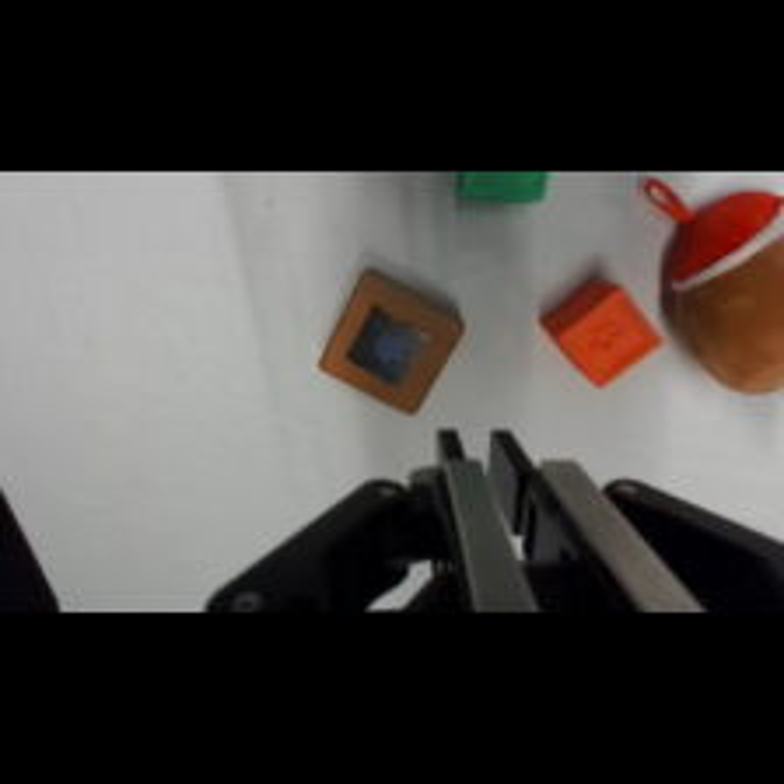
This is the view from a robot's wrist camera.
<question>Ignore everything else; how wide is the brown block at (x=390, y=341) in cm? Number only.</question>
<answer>9</answer>
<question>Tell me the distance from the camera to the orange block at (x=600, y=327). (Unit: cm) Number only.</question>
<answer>31</answer>
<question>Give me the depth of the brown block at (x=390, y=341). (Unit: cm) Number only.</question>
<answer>34</answer>
